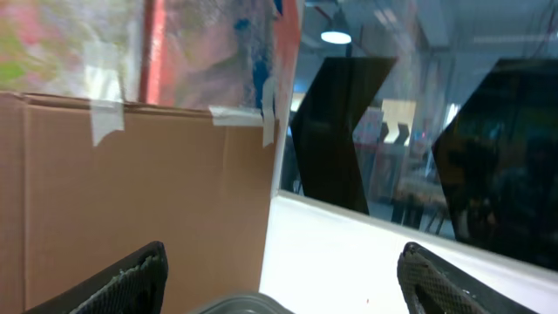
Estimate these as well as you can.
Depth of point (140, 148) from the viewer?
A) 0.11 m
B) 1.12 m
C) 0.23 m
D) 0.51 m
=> D)
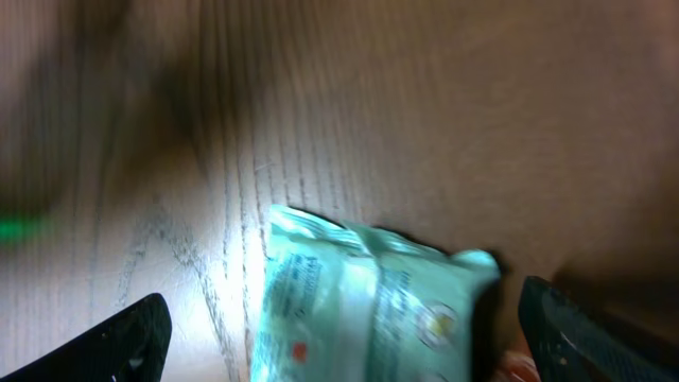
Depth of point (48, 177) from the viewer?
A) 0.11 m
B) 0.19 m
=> B)
